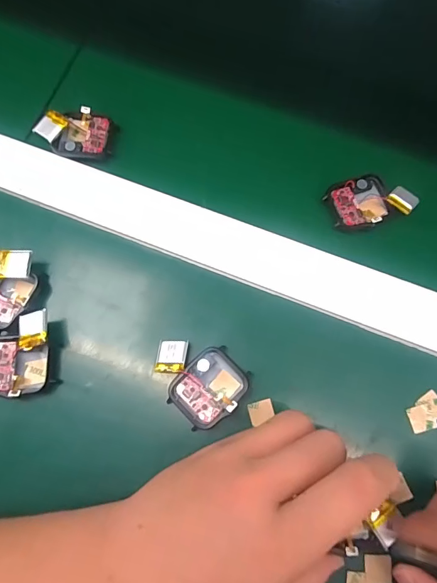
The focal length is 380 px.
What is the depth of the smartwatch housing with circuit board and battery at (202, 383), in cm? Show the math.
Opposite edges: (182, 414), (238, 365)
Actual size ~ 4.6 cm
Size in the image = sqrt((238 - 182)**2 + (414 - 365)**2) = 74 px
Depth = focal length * actual size / size in the image = 380 * 4.6 / 74 = 23.6 cm
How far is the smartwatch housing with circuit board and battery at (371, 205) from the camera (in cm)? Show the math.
Opposite edges: (335, 224), (418, 198)
Actual size ~ 6.2 cm
Size in the image = sqrt((418 - 335)**2 + (224 - 198)**2) = 87 px
Depth = focal length * actual size / size in the image = 380 * 6.2 / 87 = 27.1 cm
